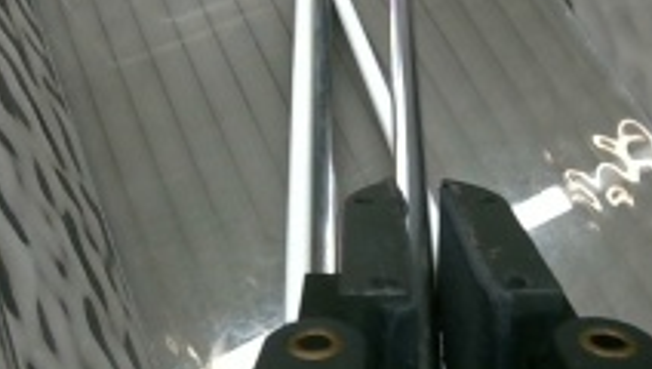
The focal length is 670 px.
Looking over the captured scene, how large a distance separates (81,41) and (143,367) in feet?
0.346

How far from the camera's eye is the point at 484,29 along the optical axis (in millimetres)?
200

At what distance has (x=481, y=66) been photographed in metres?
0.195

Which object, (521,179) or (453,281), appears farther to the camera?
(521,179)

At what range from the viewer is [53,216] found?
5.80 inches

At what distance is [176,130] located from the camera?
0.195 m

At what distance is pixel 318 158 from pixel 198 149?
1.37 inches

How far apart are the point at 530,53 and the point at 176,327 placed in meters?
0.126

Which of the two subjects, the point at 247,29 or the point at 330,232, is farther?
the point at 247,29

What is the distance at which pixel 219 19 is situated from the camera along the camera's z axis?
8.25 inches

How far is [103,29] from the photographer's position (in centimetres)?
21.2

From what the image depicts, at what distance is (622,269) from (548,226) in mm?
22

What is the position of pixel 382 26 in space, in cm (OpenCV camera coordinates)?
(1.8, -4.8, 20.4)

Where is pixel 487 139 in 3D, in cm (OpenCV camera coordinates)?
(4.6, -1.3, 18.6)

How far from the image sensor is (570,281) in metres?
0.168

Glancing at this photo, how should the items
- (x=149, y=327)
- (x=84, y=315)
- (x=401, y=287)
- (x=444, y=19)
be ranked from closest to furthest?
(x=401, y=287) < (x=84, y=315) < (x=149, y=327) < (x=444, y=19)

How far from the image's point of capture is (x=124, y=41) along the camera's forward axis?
209mm

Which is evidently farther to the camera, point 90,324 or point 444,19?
point 444,19

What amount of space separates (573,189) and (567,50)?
0.044 m

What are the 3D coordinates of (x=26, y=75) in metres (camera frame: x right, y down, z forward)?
(-0.077, -0.028, 0.176)

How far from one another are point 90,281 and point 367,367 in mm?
102

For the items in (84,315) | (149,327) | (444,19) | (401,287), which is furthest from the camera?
(444,19)

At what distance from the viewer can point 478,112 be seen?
18.9 cm
